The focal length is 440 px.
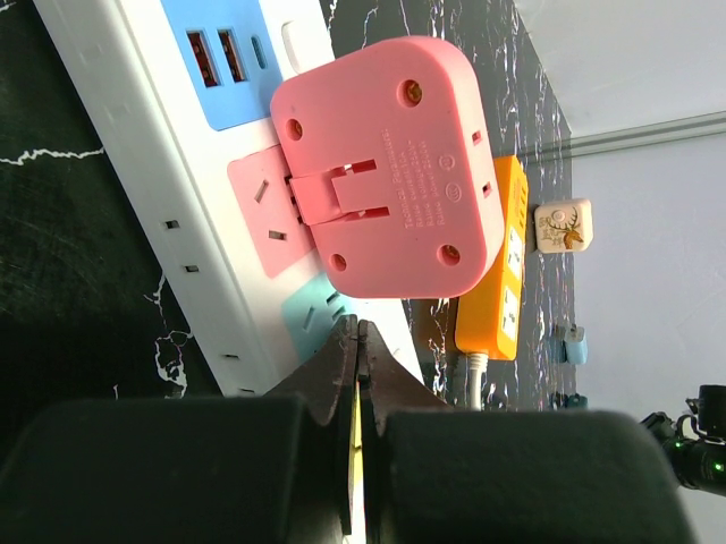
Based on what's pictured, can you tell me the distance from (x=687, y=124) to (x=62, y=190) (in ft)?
2.99

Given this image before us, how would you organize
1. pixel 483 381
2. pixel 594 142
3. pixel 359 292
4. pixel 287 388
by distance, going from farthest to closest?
pixel 594 142 > pixel 483 381 > pixel 359 292 > pixel 287 388

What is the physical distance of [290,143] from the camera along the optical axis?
0.400 feet

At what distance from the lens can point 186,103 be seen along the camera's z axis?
10.4 cm

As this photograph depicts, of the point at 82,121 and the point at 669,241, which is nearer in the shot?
the point at 82,121

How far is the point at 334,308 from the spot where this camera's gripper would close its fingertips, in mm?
12

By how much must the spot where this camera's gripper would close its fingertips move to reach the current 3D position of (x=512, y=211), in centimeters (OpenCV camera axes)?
(11.4, -6.9, 18.7)

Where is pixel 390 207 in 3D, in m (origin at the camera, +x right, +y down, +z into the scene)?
(0.007, -0.018, 0.115)

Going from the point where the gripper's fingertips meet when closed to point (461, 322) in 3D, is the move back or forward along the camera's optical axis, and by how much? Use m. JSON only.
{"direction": "forward", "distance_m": 0.164}

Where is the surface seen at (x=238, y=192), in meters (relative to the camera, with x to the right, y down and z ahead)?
(-0.033, -0.022, 0.116)

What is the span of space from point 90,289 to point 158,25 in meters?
0.07

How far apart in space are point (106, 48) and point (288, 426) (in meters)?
0.10

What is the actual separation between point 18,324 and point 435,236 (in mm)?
100

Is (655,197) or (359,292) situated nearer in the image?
(359,292)

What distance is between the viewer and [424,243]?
11.4 centimetres

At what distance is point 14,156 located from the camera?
0.330ft

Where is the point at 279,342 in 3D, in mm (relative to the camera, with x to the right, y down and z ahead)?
(-25, 19, 128)

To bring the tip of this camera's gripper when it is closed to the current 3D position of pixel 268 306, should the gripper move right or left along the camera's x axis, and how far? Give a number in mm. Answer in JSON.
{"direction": "left", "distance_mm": 25}

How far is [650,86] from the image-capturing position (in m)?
0.65

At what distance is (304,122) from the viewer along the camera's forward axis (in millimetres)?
116

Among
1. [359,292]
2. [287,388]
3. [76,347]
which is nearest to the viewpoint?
[287,388]

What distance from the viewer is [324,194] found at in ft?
0.41

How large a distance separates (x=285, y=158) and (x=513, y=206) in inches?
9.89

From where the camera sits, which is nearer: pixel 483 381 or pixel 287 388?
pixel 287 388

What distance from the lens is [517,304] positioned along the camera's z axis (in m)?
0.34

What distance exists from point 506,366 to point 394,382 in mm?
359

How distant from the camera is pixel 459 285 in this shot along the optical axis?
0.374ft
